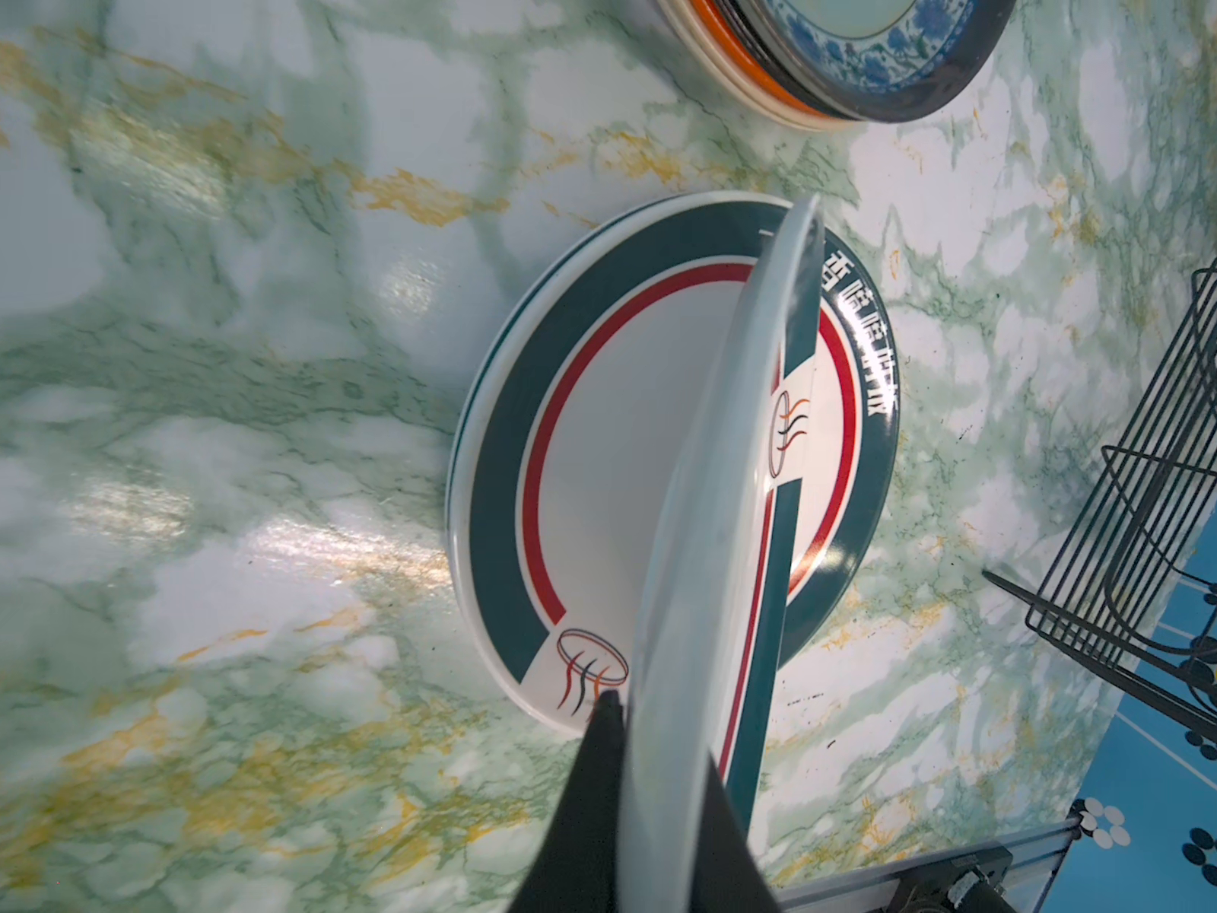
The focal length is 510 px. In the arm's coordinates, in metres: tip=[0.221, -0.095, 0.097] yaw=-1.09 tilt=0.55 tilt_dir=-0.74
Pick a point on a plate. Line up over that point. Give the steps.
Plate: at (549, 508)
Going straight down, the gripper lands at: (520, 557)
Gap right in the image ≈ 0.010 m
Gap up in the image ≈ 0.011 m
Image right, in the arm's axes = (cos(yaw), sin(yaw)) = (cos(-1.09), sin(-1.09)) = (0.462, -0.887)
Image up, in the arm's axes = (-sin(yaw), cos(yaw)) = (0.887, 0.462)
Move = gap right * image right + gap up * image up = 0.010 * (0.462, -0.887) + 0.011 * (0.887, 0.462) = (0.014, -0.004) m
Target = tip + move = (0.221, -0.095) + (0.014, -0.004) = (0.235, -0.099) m
Length of the move = sqrt(0.014^2 + (-0.004)^2) = 0.015 m
Lined up before the move (within 0.02 m)? 0.015 < 0.02, so yes
